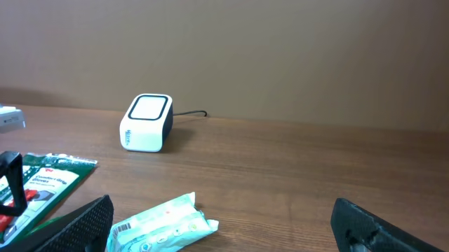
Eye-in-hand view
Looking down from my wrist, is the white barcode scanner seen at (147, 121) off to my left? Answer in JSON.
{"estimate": true}
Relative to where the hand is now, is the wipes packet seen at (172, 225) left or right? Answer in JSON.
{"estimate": "left"}
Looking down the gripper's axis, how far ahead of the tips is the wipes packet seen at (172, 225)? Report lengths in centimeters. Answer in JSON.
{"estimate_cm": 12.1}
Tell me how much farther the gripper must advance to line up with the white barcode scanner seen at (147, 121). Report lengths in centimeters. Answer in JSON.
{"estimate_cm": 34.4}
